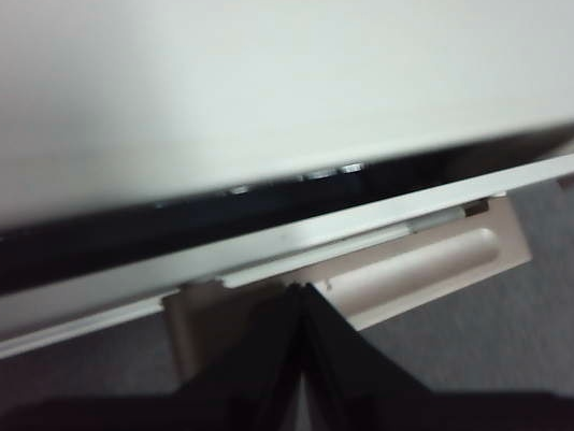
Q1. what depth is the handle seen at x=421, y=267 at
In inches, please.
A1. The camera is 5.7 inches from the handle seen at x=421, y=267.

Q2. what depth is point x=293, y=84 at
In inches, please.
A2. The camera is 5.7 inches from point x=293, y=84.

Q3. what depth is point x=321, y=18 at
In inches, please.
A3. The camera is 6.3 inches from point x=321, y=18.

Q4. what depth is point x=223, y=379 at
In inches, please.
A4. The camera is 3.3 inches from point x=223, y=379.

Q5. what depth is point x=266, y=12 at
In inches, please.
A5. The camera is 6.0 inches from point x=266, y=12.

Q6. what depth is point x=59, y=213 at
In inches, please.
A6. The camera is 4.3 inches from point x=59, y=213.

